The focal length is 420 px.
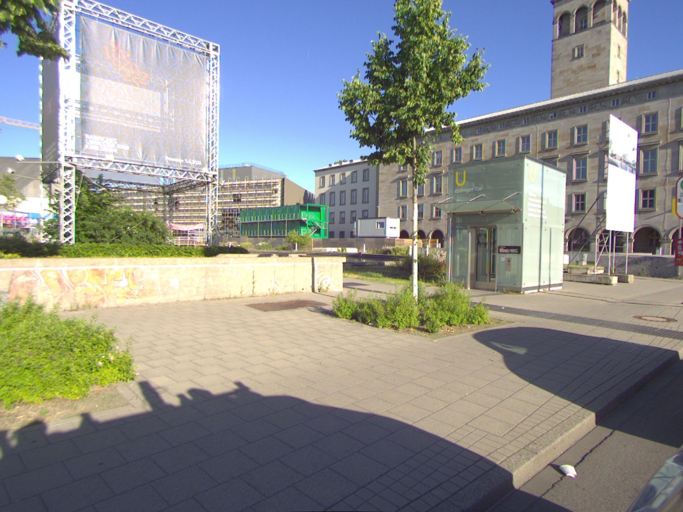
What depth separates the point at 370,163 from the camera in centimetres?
861

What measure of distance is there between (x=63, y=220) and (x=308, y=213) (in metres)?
61.4

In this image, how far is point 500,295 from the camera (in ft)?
40.2

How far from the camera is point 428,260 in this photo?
19.4 m

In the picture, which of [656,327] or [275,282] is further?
[275,282]

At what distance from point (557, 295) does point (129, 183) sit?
18.0 m

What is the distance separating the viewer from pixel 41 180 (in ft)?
54.8

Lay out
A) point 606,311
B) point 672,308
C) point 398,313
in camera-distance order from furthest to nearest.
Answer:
point 672,308 → point 606,311 → point 398,313

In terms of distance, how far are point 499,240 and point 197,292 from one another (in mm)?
9594

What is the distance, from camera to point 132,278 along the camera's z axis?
8.43 meters

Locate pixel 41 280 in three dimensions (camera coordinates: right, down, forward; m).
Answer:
(-5.27, 0.42, 7.42)

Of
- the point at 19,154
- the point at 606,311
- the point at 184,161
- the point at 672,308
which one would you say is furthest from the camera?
the point at 184,161

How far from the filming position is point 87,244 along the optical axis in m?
12.7

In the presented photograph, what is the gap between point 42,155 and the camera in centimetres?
1634

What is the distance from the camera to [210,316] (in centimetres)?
755

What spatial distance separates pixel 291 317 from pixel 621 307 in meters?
8.09

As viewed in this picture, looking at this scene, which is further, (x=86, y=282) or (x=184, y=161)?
(x=184, y=161)

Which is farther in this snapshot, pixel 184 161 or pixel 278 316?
pixel 184 161

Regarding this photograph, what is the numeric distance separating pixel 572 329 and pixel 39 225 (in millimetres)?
17063

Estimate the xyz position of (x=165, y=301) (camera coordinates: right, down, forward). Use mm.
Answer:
(-3685, 915, 8875)

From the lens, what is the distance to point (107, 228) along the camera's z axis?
1501cm

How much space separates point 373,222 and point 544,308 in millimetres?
55026

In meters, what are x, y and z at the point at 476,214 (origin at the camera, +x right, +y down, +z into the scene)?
(4.62, -1.36, 14.52)
